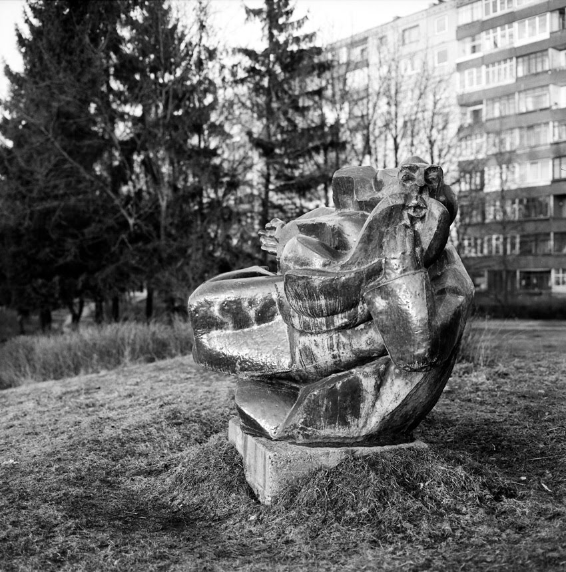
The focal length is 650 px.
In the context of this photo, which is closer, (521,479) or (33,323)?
(521,479)

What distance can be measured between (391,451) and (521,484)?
74cm

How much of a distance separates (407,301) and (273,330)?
841 millimetres

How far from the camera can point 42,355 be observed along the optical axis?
33.8 feet

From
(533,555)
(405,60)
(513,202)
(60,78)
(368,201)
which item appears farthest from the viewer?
(513,202)

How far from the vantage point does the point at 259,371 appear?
3424mm

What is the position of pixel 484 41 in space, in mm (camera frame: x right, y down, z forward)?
(9607, -11655, 30906)

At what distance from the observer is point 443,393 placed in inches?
226

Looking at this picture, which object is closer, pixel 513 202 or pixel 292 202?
pixel 292 202

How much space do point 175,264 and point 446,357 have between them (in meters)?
14.3

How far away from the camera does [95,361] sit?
9.91 meters

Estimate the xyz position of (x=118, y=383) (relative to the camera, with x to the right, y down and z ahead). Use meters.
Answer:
(-1.88, 1.12, 7.43)

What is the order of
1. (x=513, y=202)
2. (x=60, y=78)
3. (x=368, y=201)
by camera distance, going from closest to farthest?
(x=368, y=201) → (x=60, y=78) → (x=513, y=202)

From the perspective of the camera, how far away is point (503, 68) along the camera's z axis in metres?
30.6

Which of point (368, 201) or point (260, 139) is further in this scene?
point (260, 139)

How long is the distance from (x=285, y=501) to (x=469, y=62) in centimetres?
3167

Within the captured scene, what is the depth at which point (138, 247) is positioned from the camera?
1784 centimetres

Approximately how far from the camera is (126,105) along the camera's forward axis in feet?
61.4

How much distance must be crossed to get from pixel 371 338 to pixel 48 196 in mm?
17310

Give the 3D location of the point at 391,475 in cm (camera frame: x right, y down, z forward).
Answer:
(52, 90, 308)

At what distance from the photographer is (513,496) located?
3209 millimetres

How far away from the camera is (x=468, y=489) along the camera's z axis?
10.3ft

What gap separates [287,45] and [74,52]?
20.5 feet
